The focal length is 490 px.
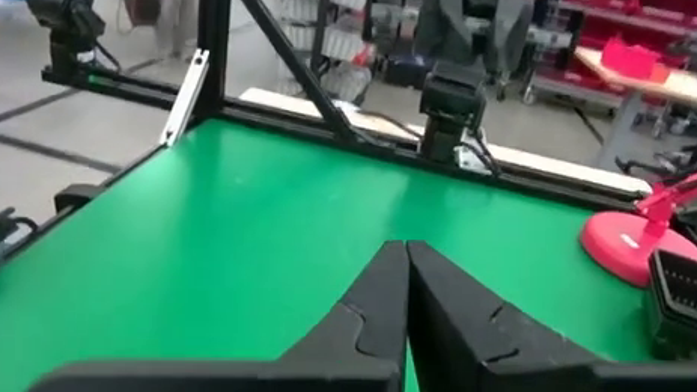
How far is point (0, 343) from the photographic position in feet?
1.122

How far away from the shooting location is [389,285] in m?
0.080

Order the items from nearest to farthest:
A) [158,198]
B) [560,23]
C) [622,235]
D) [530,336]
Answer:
[530,336], [560,23], [158,198], [622,235]

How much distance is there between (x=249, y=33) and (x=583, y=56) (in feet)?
9.796

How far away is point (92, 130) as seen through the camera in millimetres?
2421

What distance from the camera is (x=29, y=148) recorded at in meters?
2.157

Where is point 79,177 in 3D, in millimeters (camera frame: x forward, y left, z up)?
(2017, 1114, 79)

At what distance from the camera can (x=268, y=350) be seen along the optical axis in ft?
1.246

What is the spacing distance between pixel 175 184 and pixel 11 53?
341.2cm

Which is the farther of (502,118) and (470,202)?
(502,118)

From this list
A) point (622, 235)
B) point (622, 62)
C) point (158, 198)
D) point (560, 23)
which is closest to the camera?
point (560, 23)

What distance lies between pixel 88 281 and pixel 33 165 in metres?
1.991

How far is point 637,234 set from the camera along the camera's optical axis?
0.590 m

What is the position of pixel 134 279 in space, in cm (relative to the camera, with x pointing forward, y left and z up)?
(41.6, 18.1, -7.0)

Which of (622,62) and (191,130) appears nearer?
(191,130)

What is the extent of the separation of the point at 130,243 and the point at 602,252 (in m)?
0.510

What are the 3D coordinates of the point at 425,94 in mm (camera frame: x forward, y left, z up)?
(669, -106, 141)

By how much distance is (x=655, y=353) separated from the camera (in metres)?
0.450

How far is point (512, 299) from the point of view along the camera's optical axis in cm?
48.6

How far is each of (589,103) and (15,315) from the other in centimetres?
427.7

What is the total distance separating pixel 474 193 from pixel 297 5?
212.0cm

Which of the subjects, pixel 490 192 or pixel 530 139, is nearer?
pixel 490 192

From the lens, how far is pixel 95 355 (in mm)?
347
